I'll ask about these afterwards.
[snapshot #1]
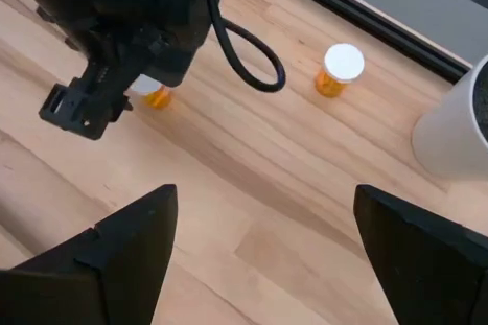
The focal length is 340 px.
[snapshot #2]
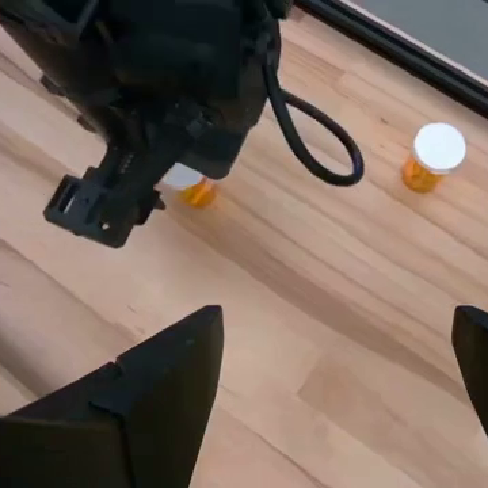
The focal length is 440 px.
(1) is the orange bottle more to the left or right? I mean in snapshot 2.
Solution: right
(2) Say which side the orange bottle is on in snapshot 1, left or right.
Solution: right
